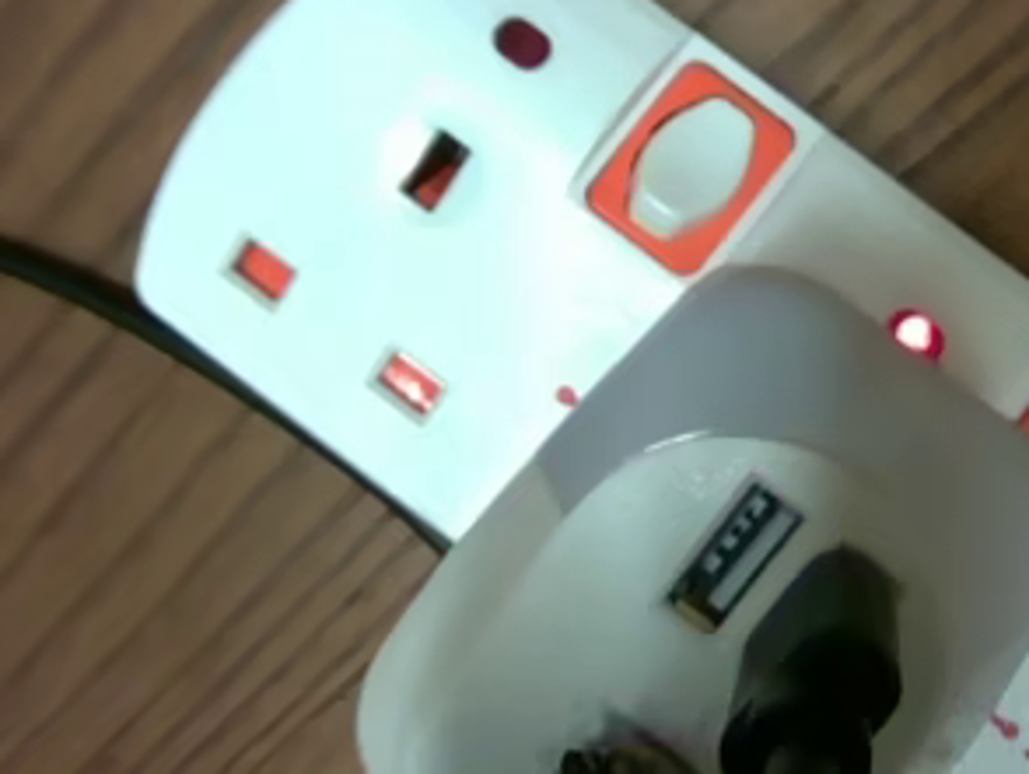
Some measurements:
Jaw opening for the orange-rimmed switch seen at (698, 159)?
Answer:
0.016 m
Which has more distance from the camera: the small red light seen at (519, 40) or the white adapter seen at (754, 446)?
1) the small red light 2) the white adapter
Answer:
1
